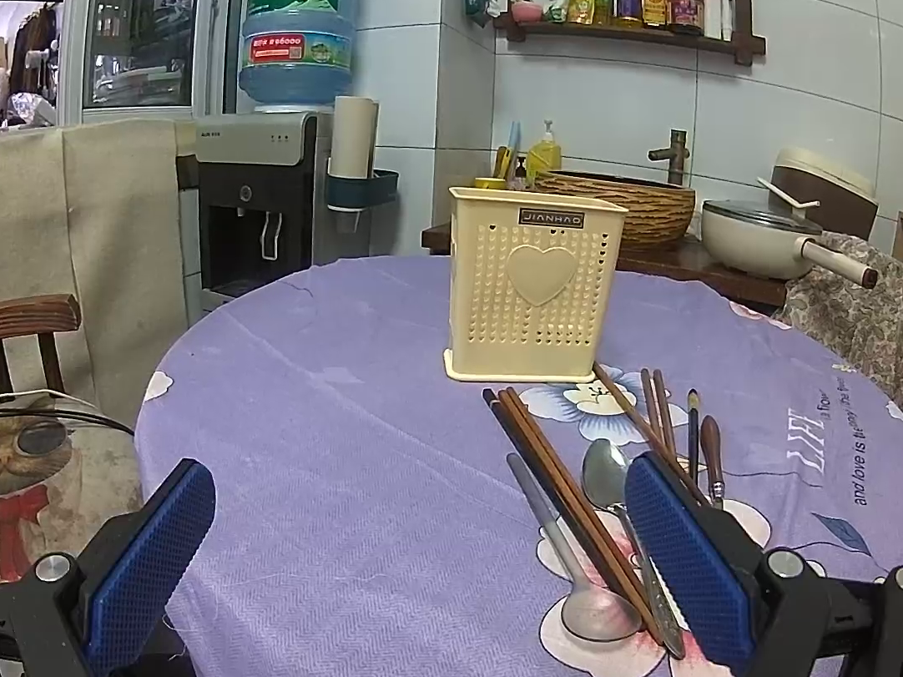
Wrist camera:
Ignore everything else; how wide is the cream perforated utensil holder? [cm]
~13.3 cm.
I'd like the distance from the camera to the cat cushion. [cm]
~36.1 cm.
Where along the depth axis is the pan, counting from the camera? [cm]
~81.3 cm.
the depth at the purple tablecloth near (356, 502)? [cm]
~27.6 cm.
Say which is nearer to the lens: the cream perforated utensil holder or the spoon.
The spoon.
what's the real distance the chopsticks near (555, 486) to the pan near (765, 244)
[cm]
~81.2 cm.
